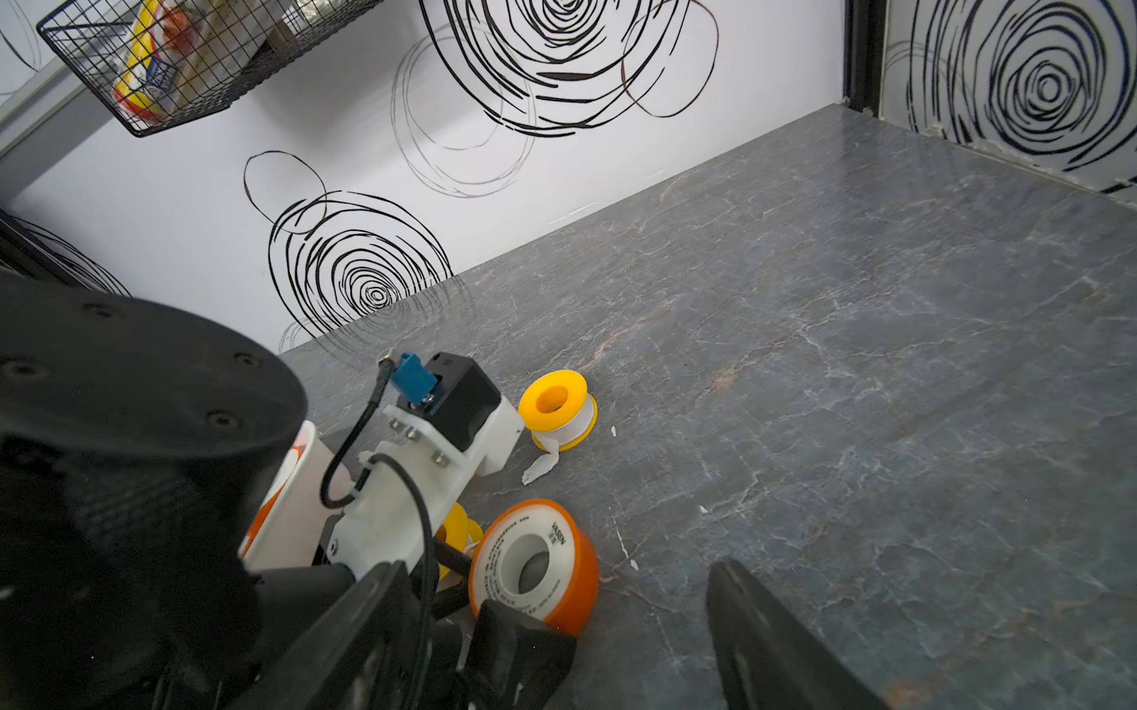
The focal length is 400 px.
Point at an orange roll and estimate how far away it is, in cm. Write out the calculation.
Location: (555, 528)
Edge pixels: (477, 548), (599, 577)
Apparent span = √((599 - 477)² + (577 - 548)²) = 125 px
Real span ≈ 7.4 cm
Distance from the camera = focal length · real span / apparent span = 400 · 7.4 / 125 = 23.7 cm
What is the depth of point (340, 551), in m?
0.174
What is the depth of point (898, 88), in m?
0.473
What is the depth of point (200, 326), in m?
0.090
